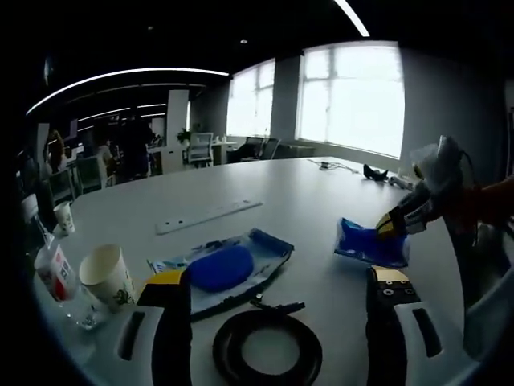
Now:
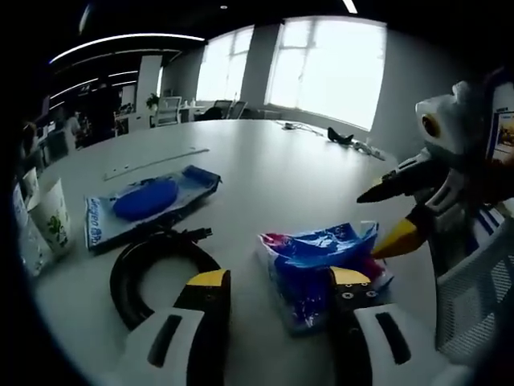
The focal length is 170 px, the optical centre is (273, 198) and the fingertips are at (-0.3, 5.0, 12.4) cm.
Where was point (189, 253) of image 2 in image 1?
[285, 324]
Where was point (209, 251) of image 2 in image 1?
[304, 321]
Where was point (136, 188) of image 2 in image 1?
[205, 253]
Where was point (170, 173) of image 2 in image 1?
[237, 236]
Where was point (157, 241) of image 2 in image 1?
[253, 316]
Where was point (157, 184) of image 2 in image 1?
[229, 251]
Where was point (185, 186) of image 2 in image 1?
[258, 254]
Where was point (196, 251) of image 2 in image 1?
[291, 322]
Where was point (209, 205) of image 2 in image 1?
[284, 272]
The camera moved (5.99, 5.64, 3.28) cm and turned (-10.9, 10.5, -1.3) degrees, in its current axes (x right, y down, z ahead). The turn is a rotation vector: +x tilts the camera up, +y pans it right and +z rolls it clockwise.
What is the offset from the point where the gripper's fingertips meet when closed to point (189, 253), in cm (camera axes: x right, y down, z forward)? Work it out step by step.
Same point in image 1: (285, 324)
Lens distortion: too large to triangulate
Estimated depth ≈ 14.3 cm
Right of the camera ≈ -8.0 cm
Down from the camera ≈ 5.3 cm
Offset = (right, down, depth) - fingertips = (-8.0, 5.3, 14.3) - (-0.3, 5.0, 12.4) = (-7.7, 0.3, 1.9) cm
If I closed now, would that point be between the fingertips? no
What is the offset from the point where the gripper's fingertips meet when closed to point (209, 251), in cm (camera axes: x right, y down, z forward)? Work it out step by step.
Same point in image 1: (304, 321)
Lens distortion: too large to triangulate
Estimated depth ≈ 15.9 cm
Right of the camera ≈ -6.5 cm
Down from the camera ≈ 5.4 cm
Offset = (right, down, depth) - fingertips = (-6.5, 5.4, 15.9) - (-0.3, 5.0, 12.4) = (-6.2, 0.4, 3.5) cm
If I closed now, would that point be between the fingertips? no
